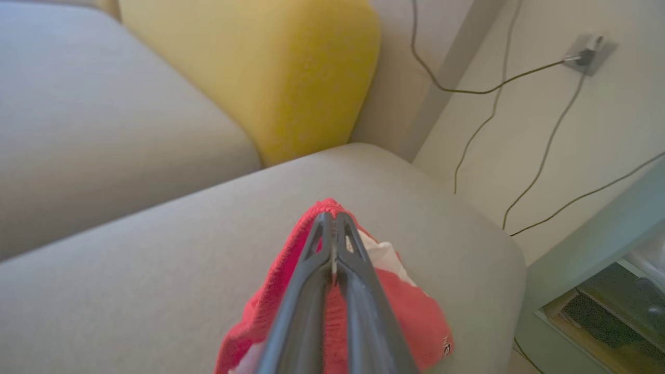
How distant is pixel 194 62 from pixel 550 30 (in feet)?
3.273

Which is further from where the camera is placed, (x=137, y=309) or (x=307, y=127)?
(x=307, y=127)

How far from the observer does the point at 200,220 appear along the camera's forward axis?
38.1 centimetres

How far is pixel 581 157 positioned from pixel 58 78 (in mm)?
1381

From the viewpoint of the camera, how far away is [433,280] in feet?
1.370

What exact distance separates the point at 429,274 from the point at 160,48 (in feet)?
3.461

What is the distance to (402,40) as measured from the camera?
2.141 feet

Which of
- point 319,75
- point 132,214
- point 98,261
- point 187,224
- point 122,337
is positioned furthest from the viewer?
point 319,75

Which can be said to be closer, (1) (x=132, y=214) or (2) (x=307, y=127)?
(1) (x=132, y=214)

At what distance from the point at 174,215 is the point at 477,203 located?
0.892 m

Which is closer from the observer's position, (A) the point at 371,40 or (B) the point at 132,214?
(B) the point at 132,214

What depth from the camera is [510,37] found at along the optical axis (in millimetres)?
701

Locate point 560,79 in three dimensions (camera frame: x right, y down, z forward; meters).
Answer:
(0.629, -0.327, 0.672)

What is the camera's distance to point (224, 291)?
30.2cm

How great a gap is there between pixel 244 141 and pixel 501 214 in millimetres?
841

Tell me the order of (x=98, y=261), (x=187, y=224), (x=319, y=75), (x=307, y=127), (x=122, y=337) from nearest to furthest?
(x=122, y=337)
(x=98, y=261)
(x=187, y=224)
(x=319, y=75)
(x=307, y=127)

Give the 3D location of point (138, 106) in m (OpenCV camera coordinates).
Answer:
(-0.458, -0.216, 0.583)

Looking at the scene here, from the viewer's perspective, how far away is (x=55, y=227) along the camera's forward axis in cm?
36.6

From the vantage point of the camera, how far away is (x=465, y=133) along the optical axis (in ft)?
2.768

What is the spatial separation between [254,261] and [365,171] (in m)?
0.371

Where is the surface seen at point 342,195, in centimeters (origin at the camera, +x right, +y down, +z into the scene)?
(1.8, -0.5, 51.5)

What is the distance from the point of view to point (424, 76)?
655 millimetres

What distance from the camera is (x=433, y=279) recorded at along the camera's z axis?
1.373ft
